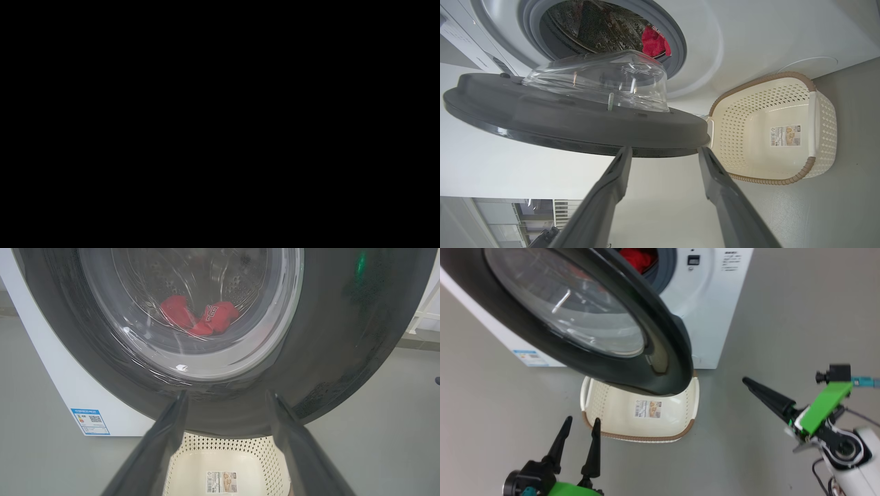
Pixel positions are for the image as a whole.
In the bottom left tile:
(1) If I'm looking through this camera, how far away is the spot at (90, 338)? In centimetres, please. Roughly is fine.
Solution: 33 cm from the camera.
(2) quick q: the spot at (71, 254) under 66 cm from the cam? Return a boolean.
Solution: true
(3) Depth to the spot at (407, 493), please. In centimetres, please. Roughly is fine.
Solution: Looks like 51 cm.
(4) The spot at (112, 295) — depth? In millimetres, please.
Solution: Estimated at 345 mm.
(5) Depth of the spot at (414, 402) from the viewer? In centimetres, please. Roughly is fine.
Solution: Maybe 80 cm.
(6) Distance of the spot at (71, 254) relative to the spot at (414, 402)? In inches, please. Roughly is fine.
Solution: I get 50 in.
